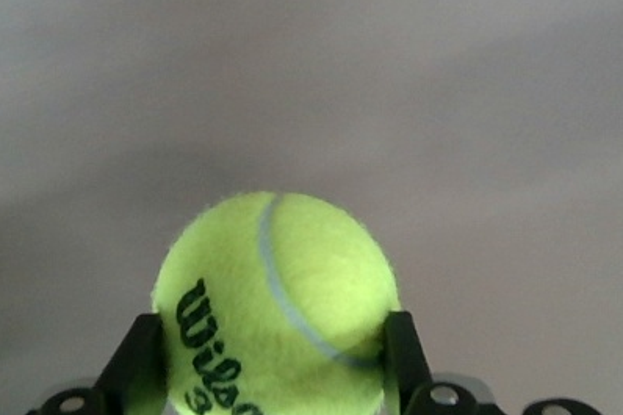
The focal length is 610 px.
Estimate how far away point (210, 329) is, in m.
0.131
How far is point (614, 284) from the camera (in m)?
0.296
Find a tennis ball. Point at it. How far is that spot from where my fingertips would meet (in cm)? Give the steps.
Where the fingertips would meet: at (273, 339), depth ≈ 16.4 cm
Tennis ball: at (276, 288), depth ≈ 13.0 cm
Forward = object depth - fingertip depth = 13.0 - 16.4 = -3.4 cm
Right of the fingertips ≈ 0.3 cm
Down from the fingertips ≈ -2.3 cm
Total distance = sqrt(forward^2 + right^2 + down^2) = sqrt((-3.4)^2 + 0.3^2 + (-2.3)^2) = 4.1 cm
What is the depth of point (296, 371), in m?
0.128
